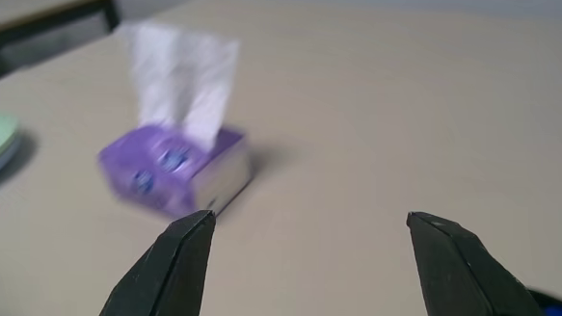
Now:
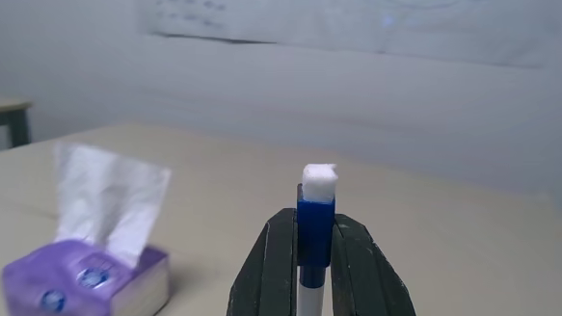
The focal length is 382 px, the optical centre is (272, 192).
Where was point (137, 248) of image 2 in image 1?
[211, 129]
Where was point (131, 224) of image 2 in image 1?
[204, 106]
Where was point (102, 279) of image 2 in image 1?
[181, 162]
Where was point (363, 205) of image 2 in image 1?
[475, 66]
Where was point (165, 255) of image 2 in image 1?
[242, 136]
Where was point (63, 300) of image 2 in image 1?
[151, 181]
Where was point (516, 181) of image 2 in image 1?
out of view
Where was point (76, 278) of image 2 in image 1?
[157, 162]
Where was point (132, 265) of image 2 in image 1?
[208, 147]
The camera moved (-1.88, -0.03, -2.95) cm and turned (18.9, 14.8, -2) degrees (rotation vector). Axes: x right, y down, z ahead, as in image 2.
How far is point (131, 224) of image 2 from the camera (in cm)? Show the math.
In image 1: (204, 106)
Lens distortion: small
Corrected for the turn = (204, 106) rotated by (-18.9, -14.8, 2) degrees = (98, 228)
Parallax in x = 98 - 131 = -33 px
Pixels from centre = 98 - 272 = -174 px
Depth = (focal length × move right - pixels from centre × move ahead) / parallax = (382 × (-1.88) - (-174) × (-2.95)) / (-33) = (-718.16 - 513.3) / (-33) = -1231.46 / (-33) = 37.3 cm
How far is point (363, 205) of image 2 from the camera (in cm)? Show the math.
In image 1: (475, 66)
Lens distortion: small
Corrected for the turn = (475, 66) rotated by (-18.9, -14.8, 2) degrees = (356, 207)
Parallax in x = 356 - 363 = -7 px, too small to triangulate
Depth by eye ≈ 75.7 cm
